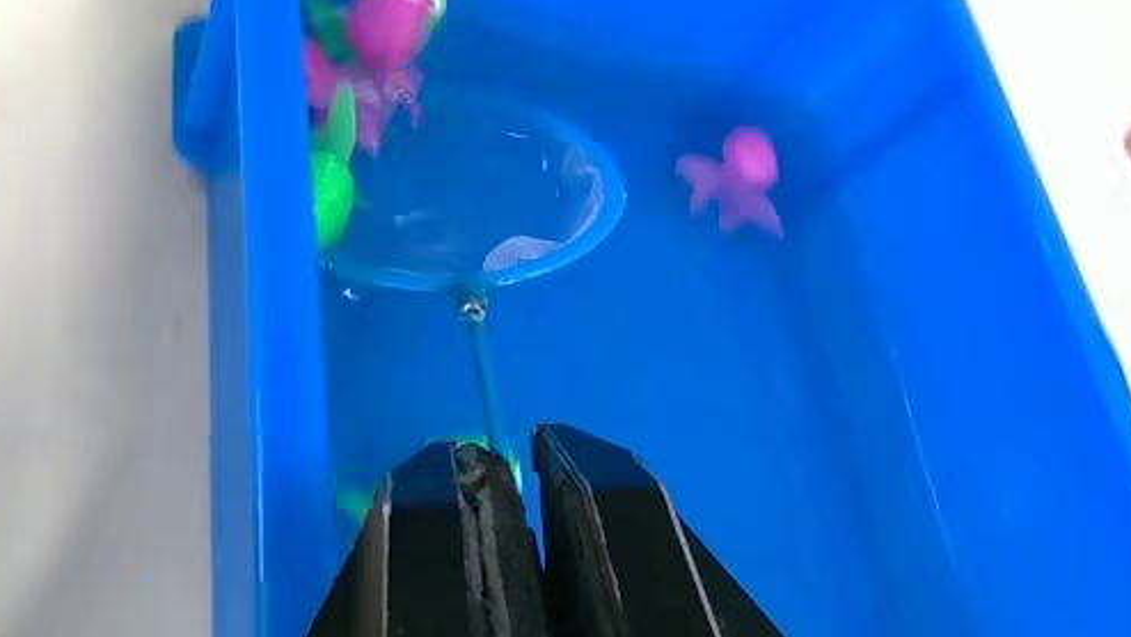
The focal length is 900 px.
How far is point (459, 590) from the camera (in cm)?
6.6
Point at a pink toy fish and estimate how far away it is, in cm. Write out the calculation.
Position in the image: (738, 182)
Opposite edges: (691, 187), (775, 181)
Size in pixels = √((775 - 691)² + (187 - 181)²) = 84 px
Actual size ≈ 2.5 cm
Depth = focal length · actual size / size in pixels = 900 · 2.5 / 84 = 26.8 cm
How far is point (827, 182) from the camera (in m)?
0.267
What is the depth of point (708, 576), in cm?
6.8
